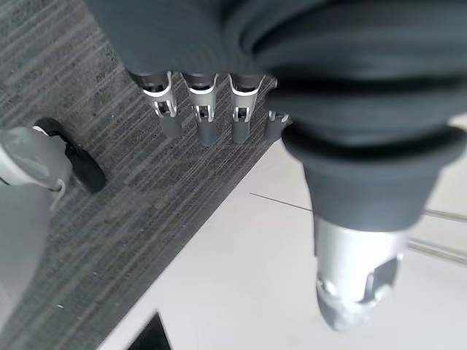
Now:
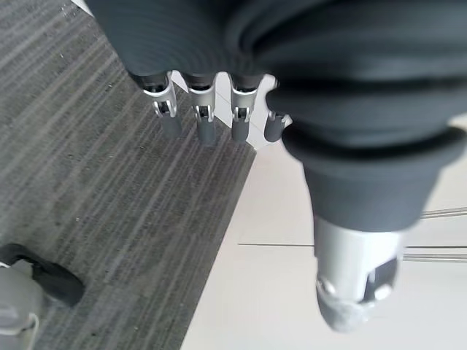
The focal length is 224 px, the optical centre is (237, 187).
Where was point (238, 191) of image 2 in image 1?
[268, 143]
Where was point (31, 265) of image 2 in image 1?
[65, 143]
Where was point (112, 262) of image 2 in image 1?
[134, 167]
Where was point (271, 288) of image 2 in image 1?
[269, 240]
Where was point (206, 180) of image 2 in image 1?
hidden
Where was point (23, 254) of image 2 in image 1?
[60, 131]
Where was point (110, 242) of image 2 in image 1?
[137, 149]
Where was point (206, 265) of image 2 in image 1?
[216, 201]
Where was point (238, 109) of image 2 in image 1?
on the gripper
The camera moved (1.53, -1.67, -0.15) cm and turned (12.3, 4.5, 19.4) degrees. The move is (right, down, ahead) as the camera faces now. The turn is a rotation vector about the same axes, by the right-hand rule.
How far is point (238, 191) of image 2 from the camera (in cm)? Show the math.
In image 1: (268, 143)
Lens distortion: small
Without the rotation = (268, 143) rotated by (-12.3, -4.5, -19.4) degrees = (242, 186)
Shift in y = 186 − 191 = -5 px, too small to triangulate
Estimated depth ≈ 84.1 cm
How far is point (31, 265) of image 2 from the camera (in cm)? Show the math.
In image 1: (65, 143)
Lens distortion: small
Without the rotation = (65, 143) rotated by (-12.3, -4.5, -19.4) degrees = (37, 256)
Shift in y = 256 − 265 = -9 px, too small to triangulate
Estimated depth ≈ 46.4 cm
